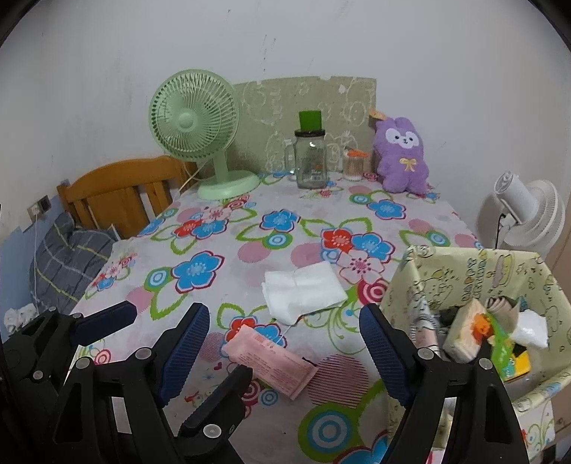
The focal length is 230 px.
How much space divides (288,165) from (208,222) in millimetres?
323

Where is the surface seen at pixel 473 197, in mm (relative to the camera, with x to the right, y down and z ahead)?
(649, -130, 597)

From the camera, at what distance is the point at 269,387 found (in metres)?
0.18

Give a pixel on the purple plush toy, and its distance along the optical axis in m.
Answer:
[400, 157], 0.479 m

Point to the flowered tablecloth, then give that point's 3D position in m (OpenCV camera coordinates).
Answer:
(218,251), at (-0.109, 0.031, 0.365)

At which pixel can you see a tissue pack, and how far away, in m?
(469, 334), 0.118 m

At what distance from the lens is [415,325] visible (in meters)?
0.12

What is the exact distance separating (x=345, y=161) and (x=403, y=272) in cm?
45.4

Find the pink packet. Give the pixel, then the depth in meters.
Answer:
[270, 360], 0.193 meters

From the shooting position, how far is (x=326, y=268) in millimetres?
281

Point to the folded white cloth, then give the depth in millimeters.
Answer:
(303,290), 244 millimeters

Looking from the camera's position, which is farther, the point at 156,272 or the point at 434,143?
the point at 434,143

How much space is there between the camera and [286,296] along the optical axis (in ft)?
0.78

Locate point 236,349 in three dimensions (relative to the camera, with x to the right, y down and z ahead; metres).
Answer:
(-0.049, 0.118, 0.207)

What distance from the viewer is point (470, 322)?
0.12m

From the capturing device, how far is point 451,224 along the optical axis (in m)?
0.38

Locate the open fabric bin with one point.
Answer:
(511, 266)

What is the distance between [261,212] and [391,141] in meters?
0.36

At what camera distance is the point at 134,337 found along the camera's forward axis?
22.5 cm

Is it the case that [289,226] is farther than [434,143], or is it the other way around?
[434,143]

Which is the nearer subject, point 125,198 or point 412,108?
point 412,108

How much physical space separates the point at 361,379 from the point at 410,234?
10.60 inches

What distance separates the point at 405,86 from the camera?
0.48 metres
